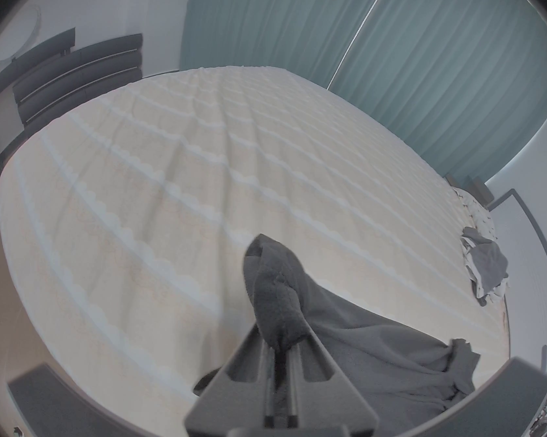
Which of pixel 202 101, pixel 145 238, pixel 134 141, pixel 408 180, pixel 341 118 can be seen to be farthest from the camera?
pixel 341 118

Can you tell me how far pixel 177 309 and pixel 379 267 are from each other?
0.855ft

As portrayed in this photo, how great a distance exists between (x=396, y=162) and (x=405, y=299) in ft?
1.767

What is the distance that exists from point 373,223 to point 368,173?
0.167 metres

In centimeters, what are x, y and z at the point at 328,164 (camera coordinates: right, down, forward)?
(10.8, -10.9, 32.5)

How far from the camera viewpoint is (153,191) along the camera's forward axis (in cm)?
17.5

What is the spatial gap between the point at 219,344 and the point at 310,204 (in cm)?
20.4

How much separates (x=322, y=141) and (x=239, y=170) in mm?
252

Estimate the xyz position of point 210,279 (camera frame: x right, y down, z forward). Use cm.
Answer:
(-5.8, 5.6, 14.6)

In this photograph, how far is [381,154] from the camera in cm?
51.5

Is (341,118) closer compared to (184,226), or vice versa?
(184,226)

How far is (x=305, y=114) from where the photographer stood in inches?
18.29

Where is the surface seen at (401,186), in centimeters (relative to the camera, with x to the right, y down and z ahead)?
(37.5, -9.9, 42.1)

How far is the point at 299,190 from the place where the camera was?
25.3 centimetres

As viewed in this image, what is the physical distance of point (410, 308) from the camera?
19.6 cm

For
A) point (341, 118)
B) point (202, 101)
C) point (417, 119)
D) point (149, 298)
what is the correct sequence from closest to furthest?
point (149, 298)
point (202, 101)
point (341, 118)
point (417, 119)

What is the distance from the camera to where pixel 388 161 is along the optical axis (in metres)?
0.500

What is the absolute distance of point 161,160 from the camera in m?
0.203

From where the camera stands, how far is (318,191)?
266 mm

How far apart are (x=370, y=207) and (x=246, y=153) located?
0.804 ft

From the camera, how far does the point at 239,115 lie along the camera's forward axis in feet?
1.085

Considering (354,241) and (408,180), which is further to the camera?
(408,180)

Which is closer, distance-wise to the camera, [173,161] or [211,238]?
[211,238]
